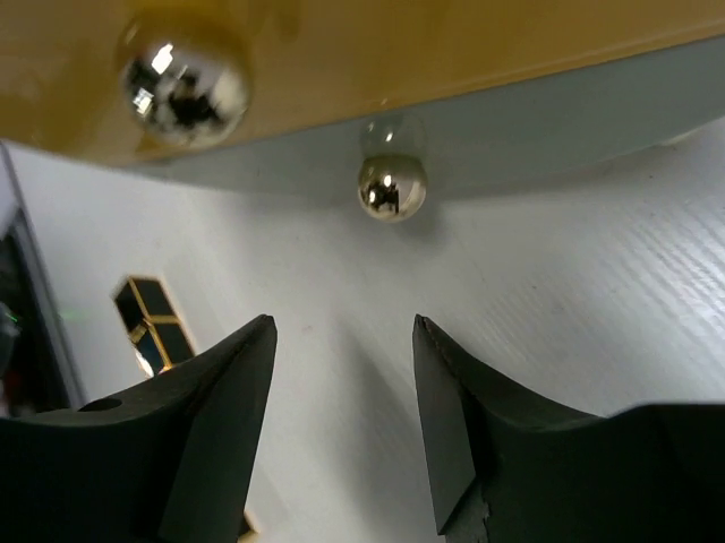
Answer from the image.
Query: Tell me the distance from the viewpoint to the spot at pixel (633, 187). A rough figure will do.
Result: 6 inches
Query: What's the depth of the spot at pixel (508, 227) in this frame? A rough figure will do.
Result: 7 inches
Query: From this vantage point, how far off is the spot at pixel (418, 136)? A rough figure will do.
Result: 5 inches
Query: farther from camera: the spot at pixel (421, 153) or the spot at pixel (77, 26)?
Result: the spot at pixel (421, 153)
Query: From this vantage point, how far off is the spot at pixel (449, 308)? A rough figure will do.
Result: 7 inches
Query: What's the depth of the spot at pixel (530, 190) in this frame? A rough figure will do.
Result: 7 inches
